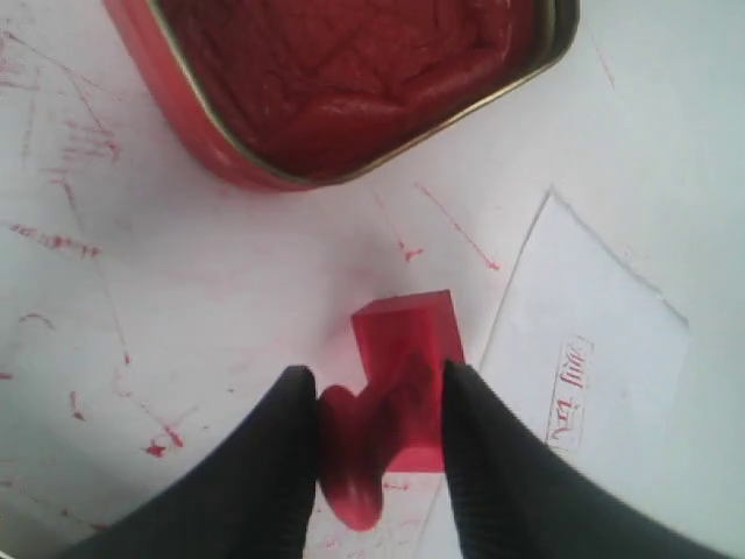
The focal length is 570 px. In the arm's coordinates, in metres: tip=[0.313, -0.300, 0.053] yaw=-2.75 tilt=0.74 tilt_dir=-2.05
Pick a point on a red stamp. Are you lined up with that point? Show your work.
Red stamp: pixel (573, 372)
Going straight down, the gripper lands at: (378, 406)
Offset right in the image ≈ 0.106 m
Offset up in the image ≈ -0.003 m
Image right, in the arm's axes = (cos(yaw), sin(yaw)) = (cos(-2.75), sin(-2.75)) = (-0.924, -0.382)
Image up, in the arm's axes = (-sin(yaw), cos(yaw)) = (0.382, -0.924)
Move = offset right * image right + offset up * image up = 0.106 * (-0.924, -0.382) + (-0.003) * (0.382, -0.924) = (-0.099, -0.038) m
Goal = tip + move = (0.313, -0.300) + (-0.099, -0.038) = (0.214, -0.338) m
Distance to move = sqrt((-0.099)^2 + (-0.038)^2) = 0.106 m
Lined up (within 0.02 m)? 0.106 >= 0.02, so no
